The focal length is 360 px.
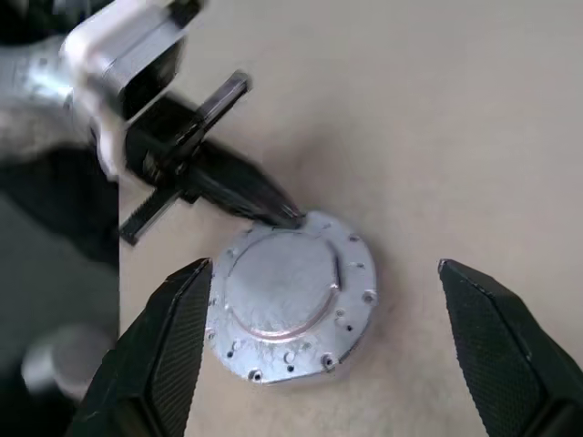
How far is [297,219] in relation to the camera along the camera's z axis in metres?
0.18

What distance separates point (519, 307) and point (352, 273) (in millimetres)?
93

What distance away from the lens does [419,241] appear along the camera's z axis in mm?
197

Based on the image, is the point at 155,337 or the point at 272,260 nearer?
the point at 155,337

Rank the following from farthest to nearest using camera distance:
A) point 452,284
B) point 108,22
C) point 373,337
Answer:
1. point 373,337
2. point 108,22
3. point 452,284

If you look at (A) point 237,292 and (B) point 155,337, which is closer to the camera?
(B) point 155,337

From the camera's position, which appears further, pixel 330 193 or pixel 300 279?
pixel 330 193

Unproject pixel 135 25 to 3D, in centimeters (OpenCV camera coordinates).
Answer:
(-6.0, -7.6, 14.0)

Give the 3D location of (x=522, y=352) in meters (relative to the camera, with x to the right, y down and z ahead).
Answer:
(0.044, 0.025, 0.066)

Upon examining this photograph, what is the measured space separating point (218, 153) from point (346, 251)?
0.08 metres

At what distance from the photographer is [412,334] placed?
0.580 feet

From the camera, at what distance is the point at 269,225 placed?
18.6cm

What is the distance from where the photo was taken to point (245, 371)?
0.16 m

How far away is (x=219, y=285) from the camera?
18.1cm

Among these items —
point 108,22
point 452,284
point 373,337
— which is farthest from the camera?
point 373,337

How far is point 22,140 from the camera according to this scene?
0.24 m

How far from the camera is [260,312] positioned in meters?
0.16

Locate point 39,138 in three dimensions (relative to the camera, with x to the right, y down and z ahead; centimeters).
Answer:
(-16.9, -5.4, 24.3)

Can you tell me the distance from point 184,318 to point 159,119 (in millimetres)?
132

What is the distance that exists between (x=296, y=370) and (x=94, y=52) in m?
0.15

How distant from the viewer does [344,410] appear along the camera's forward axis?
16.9cm

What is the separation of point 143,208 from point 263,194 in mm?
68

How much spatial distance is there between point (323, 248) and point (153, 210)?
95 mm
